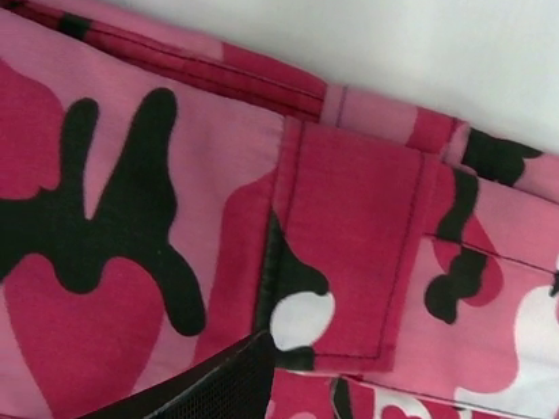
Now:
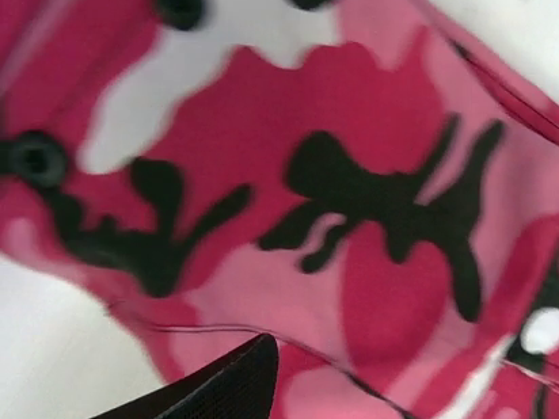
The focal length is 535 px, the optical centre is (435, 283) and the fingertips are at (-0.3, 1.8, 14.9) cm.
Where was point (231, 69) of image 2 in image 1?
out of view
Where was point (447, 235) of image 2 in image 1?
[134, 244]
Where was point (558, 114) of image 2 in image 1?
[243, 59]
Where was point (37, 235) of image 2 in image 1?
out of view
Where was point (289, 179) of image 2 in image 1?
out of view
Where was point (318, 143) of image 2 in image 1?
out of view
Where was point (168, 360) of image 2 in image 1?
out of view
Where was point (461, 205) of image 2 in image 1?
[131, 206]
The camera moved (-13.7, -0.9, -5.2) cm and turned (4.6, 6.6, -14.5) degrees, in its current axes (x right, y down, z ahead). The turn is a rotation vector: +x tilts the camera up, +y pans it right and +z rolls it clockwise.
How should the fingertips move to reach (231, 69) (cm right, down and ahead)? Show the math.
Match in image 1: out of view, so can't triangulate
Depth by eye ~ 18.8 cm
Right of the camera ~ -7.3 cm
Down from the camera ~ -7.6 cm
From the fingertips = (right, down, depth) - fingertips = (-7.3, -7.6, 18.8) - (-0.3, 1.8, 14.9) = (-7.0, -9.4, 3.9) cm
Between the fingers? no
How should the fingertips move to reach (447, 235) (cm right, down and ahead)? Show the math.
Match in image 1: (134, 244)
Lens distortion: small
Corrected for the turn = (134, 244) rotated by (-4.6, -6.6, 14.5) degrees = (66, 198)
Parallax in x = 66 - 447 = -381 px
Pixels from centre = 66 - 435 = -369 px
Depth = (focal length * move right - pixels from centre * move ahead) / parallax = (535 * (-13.7) - (-369) * (-5.2)) / (-381) = (-7329.5 - 1918.8) / (-381) = -9248.3 / (-381) = 24.3 cm
Right of the camera = (x - centre x) * depth / focal length = (447 - 435) * 24.3 / 535 = 0.5 cm
Down from the camera = (y - centre y) * depth / focal length = (235 - 283) * 24.3 / 535 = -2.2 cm
From the fingertips = (right, down, depth) - fingertips = (0.5, -2.2, 24.3) - (-0.3, 1.8, 14.9) = (0.8, -4.0, 9.4) cm
Between the fingers? no
